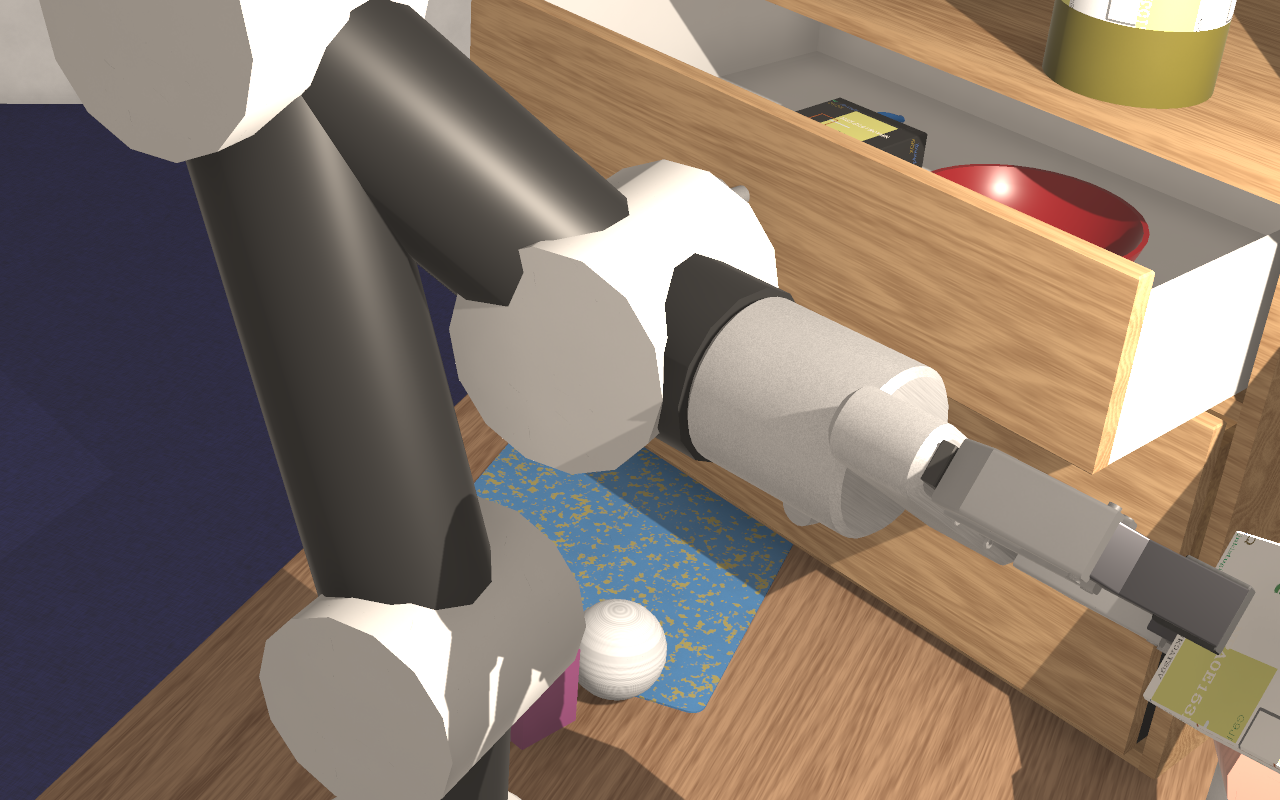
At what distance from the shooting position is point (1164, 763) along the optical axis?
0.981 meters

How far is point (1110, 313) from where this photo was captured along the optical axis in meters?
0.763

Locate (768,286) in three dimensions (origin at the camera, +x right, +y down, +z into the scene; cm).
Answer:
(5.1, -4.5, 70.1)

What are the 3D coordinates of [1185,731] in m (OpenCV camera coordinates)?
(0.303, 0.184, 0.982)

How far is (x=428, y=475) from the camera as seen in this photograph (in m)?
0.720

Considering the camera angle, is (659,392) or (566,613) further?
(566,613)

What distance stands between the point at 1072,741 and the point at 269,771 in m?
0.448

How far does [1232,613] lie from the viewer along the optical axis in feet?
1.779

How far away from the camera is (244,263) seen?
0.680 meters

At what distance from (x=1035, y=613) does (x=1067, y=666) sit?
0.034 meters

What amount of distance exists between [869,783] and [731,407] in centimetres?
37.2

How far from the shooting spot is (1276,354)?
0.844m

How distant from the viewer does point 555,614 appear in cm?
77.9

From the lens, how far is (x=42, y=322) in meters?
2.632

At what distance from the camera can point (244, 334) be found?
701mm

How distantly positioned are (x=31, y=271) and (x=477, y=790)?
2.198 m

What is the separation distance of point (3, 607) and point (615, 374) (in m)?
1.566

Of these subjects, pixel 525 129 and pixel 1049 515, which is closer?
pixel 1049 515

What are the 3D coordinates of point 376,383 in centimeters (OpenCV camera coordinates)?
(-10.4, -0.7, 69.7)

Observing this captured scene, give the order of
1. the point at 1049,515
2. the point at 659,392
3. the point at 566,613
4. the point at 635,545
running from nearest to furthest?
the point at 1049,515
the point at 659,392
the point at 566,613
the point at 635,545

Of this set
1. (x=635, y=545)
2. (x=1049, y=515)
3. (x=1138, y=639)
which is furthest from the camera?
(x=635, y=545)

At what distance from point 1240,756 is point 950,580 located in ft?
1.005
